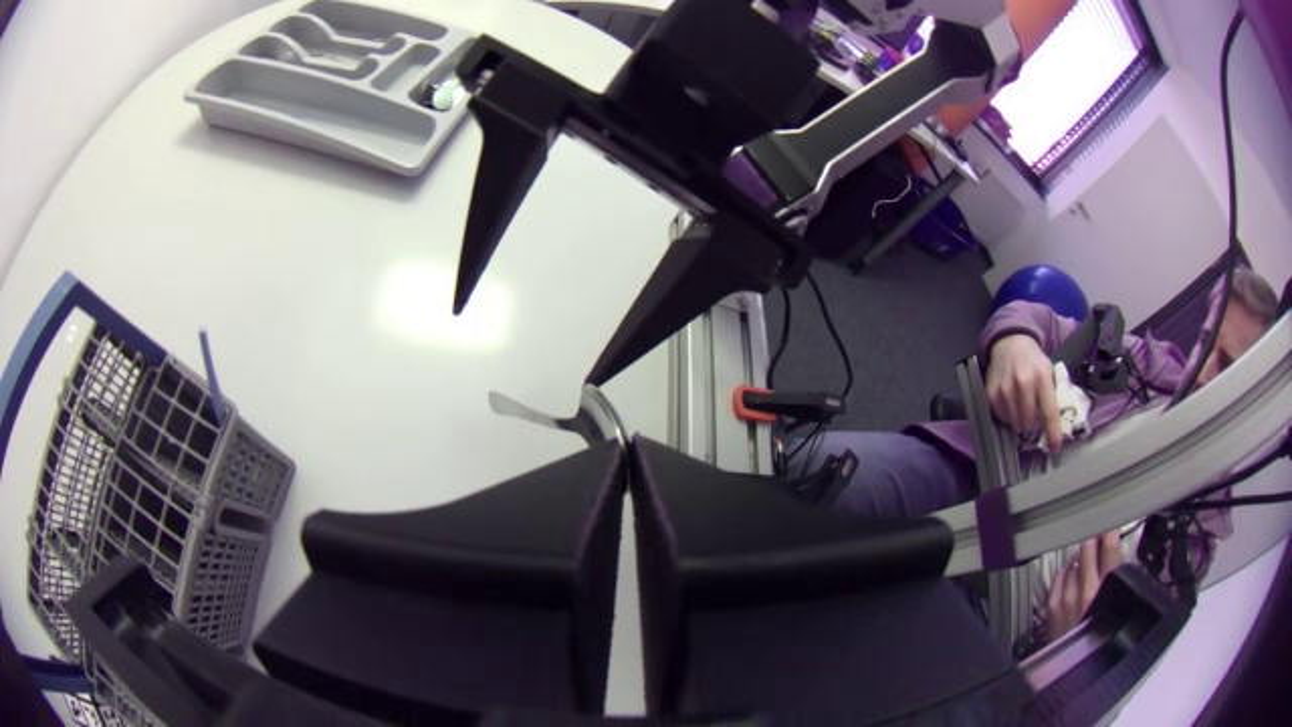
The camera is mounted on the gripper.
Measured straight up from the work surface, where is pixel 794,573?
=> 30.2 cm
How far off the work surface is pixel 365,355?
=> 0.0 cm
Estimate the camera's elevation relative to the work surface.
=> 33.8 cm
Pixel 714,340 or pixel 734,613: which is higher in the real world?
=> pixel 734,613
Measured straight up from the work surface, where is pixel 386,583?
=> 28.6 cm
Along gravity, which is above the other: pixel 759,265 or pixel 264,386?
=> pixel 759,265
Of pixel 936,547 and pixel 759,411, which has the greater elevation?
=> pixel 936,547
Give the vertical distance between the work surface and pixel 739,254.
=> 23.0 cm
